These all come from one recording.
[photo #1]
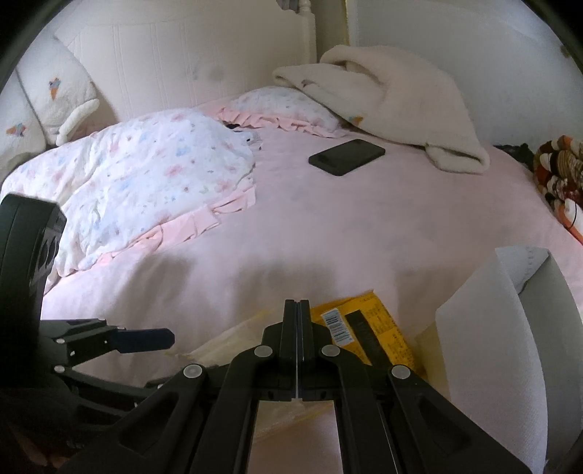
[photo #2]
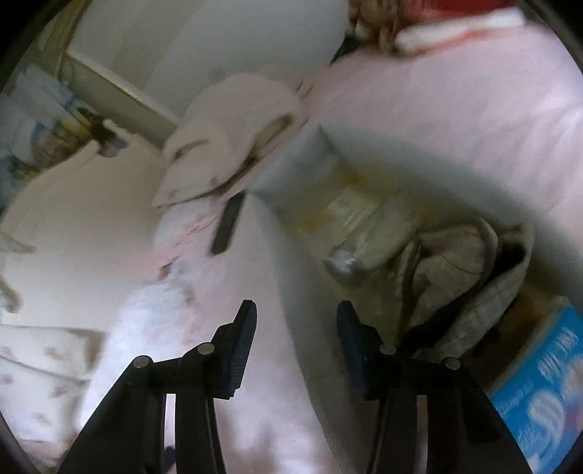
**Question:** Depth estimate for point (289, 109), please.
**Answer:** 51 cm.

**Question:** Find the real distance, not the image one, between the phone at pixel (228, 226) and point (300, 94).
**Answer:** 56 cm.

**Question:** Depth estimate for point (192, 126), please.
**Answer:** 62 cm.

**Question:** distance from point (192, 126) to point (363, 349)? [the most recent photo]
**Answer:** 79 cm.

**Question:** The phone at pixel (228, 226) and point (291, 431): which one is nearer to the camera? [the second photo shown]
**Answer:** Point (291, 431).

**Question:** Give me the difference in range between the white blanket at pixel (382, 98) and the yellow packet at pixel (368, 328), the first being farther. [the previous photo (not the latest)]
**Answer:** 30 cm.

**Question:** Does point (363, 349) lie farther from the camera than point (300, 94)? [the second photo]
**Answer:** No.

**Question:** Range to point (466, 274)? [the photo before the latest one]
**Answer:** 20 cm.

